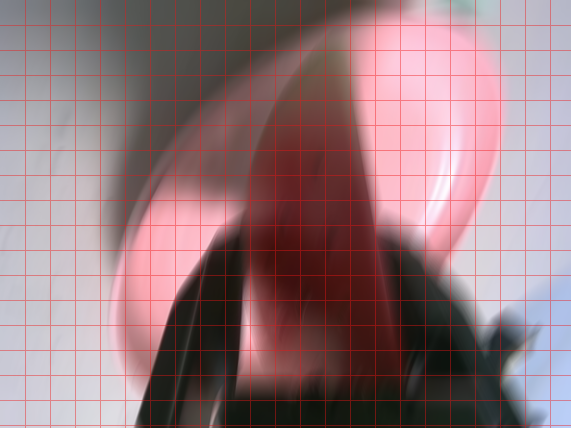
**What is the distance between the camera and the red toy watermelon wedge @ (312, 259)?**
9.5 centimetres.

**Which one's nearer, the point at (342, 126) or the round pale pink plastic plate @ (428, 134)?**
The point at (342, 126).

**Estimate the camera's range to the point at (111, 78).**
8.9 centimetres.

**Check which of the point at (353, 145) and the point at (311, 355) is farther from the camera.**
The point at (311, 355).

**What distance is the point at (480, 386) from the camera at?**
6.5 centimetres.

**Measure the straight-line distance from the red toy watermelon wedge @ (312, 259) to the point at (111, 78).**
7.0 centimetres.

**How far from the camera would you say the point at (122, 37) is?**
8.6 centimetres.

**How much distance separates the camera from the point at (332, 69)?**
7.8 centimetres.

